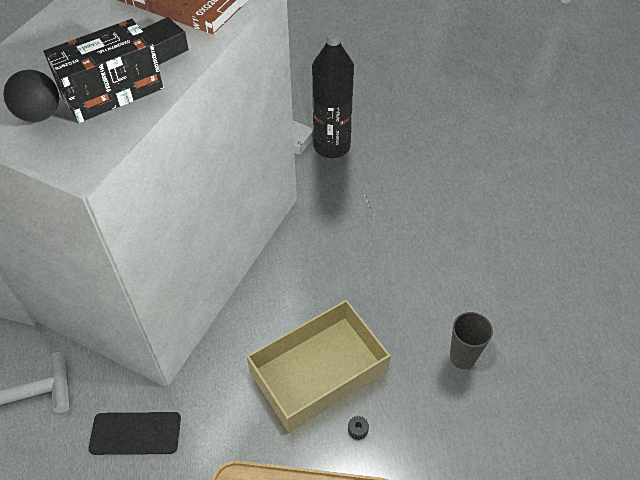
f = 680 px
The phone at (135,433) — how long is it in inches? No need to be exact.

6 inches.

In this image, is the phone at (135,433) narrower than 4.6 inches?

Yes.

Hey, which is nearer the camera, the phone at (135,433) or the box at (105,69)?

The box.

